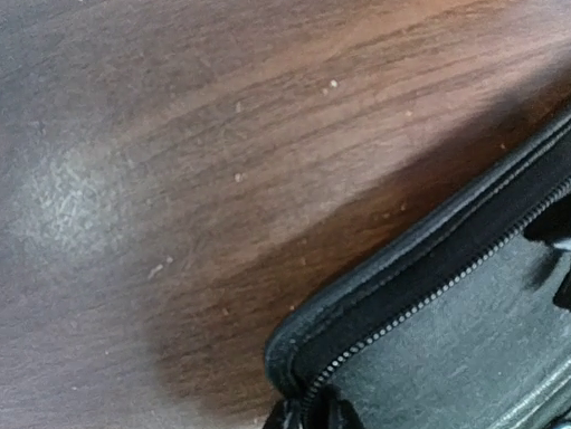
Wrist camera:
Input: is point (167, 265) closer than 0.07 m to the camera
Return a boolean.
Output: False
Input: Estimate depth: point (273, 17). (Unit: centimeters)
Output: 9.3 cm.
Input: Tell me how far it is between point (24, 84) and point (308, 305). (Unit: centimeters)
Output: 10.5 cm.
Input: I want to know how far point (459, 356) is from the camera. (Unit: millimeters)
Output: 105 mm.
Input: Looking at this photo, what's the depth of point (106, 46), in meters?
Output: 0.090 m.
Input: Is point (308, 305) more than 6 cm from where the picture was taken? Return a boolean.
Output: True
